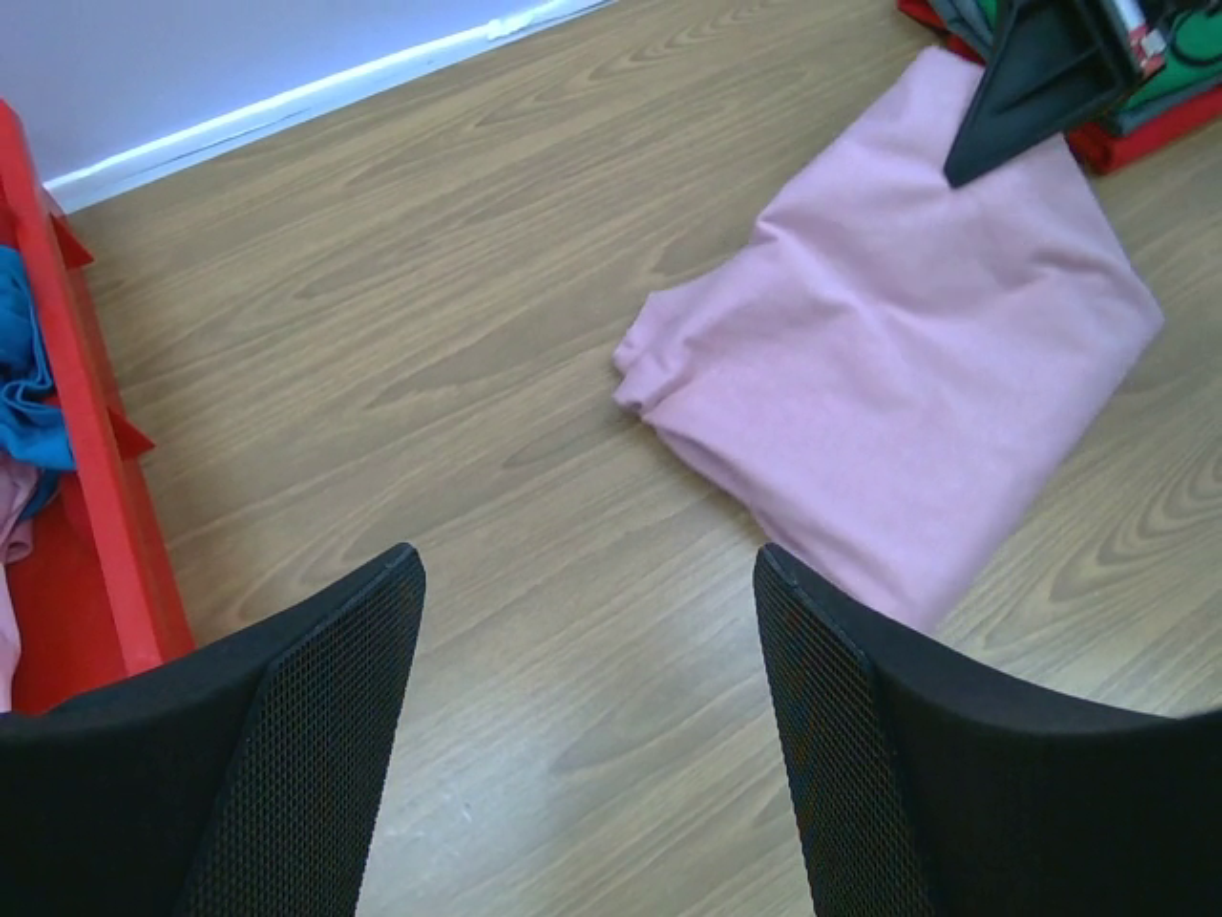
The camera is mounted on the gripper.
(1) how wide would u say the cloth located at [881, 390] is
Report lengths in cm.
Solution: Around 23.8 cm, I'd say.
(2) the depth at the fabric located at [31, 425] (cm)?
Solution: Approximately 35.6 cm.
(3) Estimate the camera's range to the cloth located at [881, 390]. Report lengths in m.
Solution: It's about 0.388 m away.
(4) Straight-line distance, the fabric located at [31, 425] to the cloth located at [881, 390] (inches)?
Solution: ~16.6 in
